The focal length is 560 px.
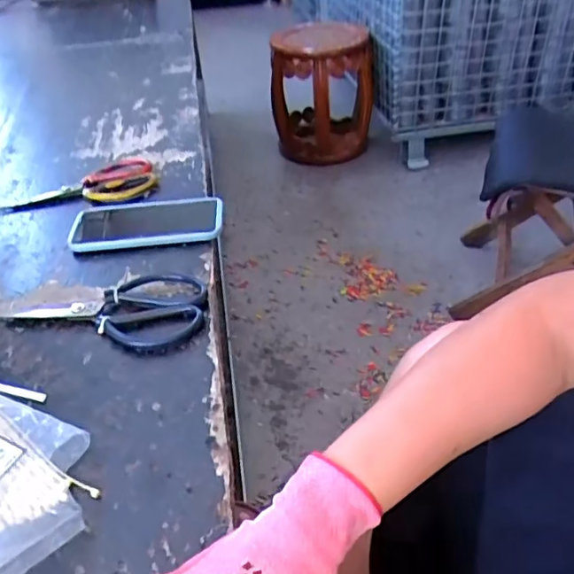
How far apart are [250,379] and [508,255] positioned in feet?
2.18

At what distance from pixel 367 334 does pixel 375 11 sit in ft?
2.94

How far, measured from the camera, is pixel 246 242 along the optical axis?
151.5cm

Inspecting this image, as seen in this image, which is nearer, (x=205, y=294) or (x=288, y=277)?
(x=205, y=294)

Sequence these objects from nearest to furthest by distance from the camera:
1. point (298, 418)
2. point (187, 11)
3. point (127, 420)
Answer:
1. point (127, 420)
2. point (298, 418)
3. point (187, 11)

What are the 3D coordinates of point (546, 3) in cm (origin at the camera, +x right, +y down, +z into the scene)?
(71.6, -78.2, 154.3)

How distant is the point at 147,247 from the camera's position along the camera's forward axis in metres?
0.61

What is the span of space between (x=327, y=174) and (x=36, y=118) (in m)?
0.94

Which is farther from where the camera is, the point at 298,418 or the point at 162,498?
the point at 298,418

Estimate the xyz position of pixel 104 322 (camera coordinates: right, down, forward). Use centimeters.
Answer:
(-16.6, 3.3, 51.1)

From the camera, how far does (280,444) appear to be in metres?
1.04

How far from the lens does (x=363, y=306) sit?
4.313 ft

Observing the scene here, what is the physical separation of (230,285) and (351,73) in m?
0.72

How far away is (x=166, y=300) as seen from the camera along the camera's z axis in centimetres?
53.5

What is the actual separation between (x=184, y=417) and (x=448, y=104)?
147.2 centimetres

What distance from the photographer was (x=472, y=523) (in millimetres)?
459

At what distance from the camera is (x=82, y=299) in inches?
21.69

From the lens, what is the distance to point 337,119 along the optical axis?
188.0 centimetres

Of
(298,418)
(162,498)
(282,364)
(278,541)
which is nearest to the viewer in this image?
(278,541)

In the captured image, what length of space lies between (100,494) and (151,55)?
0.98 meters

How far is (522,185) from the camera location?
1.03m

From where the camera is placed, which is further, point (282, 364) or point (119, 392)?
point (282, 364)

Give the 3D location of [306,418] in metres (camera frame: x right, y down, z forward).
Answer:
(0.038, 0.254, 1.081)
